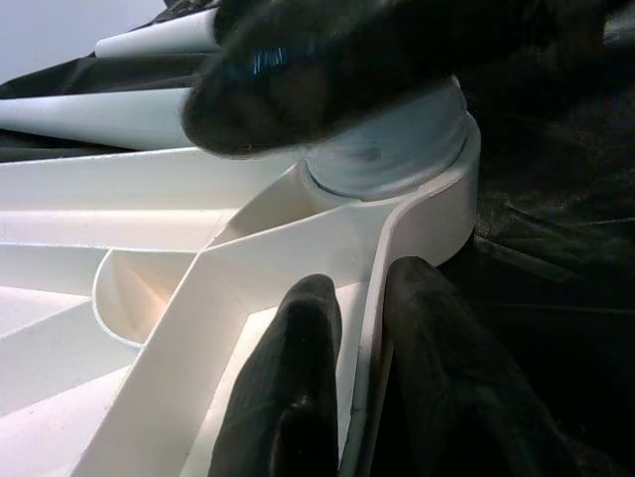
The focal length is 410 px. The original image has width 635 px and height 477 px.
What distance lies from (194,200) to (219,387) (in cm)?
10.1

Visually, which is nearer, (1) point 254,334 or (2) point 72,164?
(1) point 254,334

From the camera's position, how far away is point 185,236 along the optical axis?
194 millimetres

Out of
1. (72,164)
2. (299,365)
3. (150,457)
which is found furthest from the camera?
(72,164)

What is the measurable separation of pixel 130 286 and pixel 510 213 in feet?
0.433

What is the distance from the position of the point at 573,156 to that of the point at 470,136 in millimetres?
45

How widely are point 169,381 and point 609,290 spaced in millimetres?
119

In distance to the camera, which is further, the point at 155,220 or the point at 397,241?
the point at 155,220

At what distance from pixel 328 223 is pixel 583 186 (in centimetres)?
7.8

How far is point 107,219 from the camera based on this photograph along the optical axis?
0.221m

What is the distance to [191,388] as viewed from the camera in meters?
0.119

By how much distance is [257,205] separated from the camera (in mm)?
146

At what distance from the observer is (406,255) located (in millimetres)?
103

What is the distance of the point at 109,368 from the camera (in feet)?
0.482

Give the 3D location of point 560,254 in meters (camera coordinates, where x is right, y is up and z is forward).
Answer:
(0.069, -0.005, 0.116)

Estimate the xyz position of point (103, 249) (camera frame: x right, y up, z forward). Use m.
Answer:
(-0.086, -0.005, 0.159)

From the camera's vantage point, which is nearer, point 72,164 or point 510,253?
point 510,253

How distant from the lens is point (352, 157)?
0.347ft

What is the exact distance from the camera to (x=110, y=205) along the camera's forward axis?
22.1 centimetres

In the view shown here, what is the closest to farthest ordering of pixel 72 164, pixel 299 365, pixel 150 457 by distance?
pixel 299 365 → pixel 150 457 → pixel 72 164

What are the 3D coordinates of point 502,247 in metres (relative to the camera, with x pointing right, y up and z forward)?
(0.056, -0.003, 0.124)

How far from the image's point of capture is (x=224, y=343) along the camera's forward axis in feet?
0.435
